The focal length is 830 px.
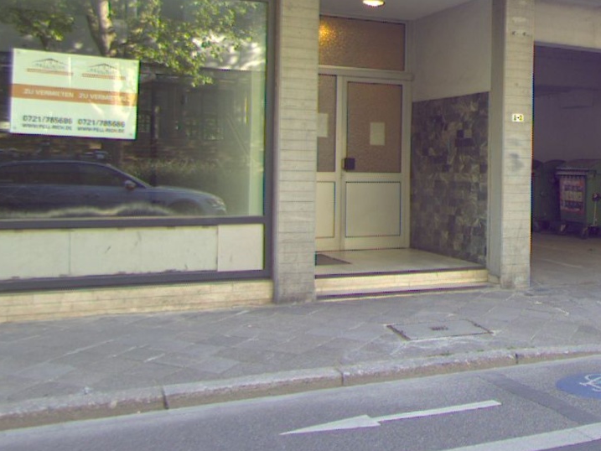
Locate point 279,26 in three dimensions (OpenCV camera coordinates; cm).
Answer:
(-20, -189, 830)

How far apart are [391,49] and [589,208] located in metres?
5.34

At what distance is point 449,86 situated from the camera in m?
10.2

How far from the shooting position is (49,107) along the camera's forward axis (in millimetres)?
7957

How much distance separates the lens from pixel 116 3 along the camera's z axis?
30.2 ft

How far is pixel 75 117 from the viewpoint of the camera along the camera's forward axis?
8030 mm

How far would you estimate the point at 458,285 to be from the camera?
902 centimetres

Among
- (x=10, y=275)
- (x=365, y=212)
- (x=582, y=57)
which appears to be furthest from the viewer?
(x=582, y=57)

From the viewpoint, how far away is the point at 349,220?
37.2ft

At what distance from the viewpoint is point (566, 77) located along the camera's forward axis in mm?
15274

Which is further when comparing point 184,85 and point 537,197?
point 537,197

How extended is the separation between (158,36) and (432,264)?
5.08m

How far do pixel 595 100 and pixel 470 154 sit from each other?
7.42 metres

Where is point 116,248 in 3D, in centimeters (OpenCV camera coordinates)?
(-161, 19, 817)

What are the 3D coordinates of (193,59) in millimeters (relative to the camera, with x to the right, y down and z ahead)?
(-1454, -2262, 12214)

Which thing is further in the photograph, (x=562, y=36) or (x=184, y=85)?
(x=184, y=85)

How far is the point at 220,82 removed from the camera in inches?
398

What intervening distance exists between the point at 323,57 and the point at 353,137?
3.57ft

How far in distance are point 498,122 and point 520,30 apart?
1.07 m

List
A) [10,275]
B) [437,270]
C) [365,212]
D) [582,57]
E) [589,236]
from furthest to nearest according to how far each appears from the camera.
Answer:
1. [582,57]
2. [589,236]
3. [365,212]
4. [437,270]
5. [10,275]

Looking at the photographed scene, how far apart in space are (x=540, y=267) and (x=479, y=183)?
4.82 ft

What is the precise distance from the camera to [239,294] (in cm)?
847

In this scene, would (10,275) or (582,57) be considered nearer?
(10,275)
